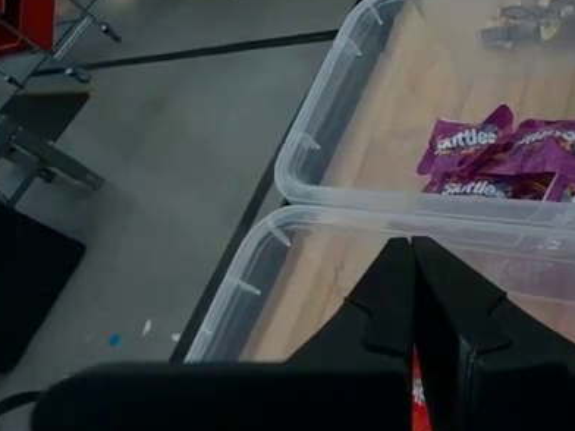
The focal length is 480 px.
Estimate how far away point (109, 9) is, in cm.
401.5
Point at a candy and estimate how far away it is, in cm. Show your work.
Pixel: (465, 144)
Opposite edges: (426, 152), (511, 133)
Span in pixels = √((511 - 426)² + (152 - 133)²) = 87 px
True span ≈ 7.3 cm
Depth = focal length × true span / span in pixels = 480 × 7.3 / 87 = 40.3 cm
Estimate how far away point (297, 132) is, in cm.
31.4
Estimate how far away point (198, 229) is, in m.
1.907
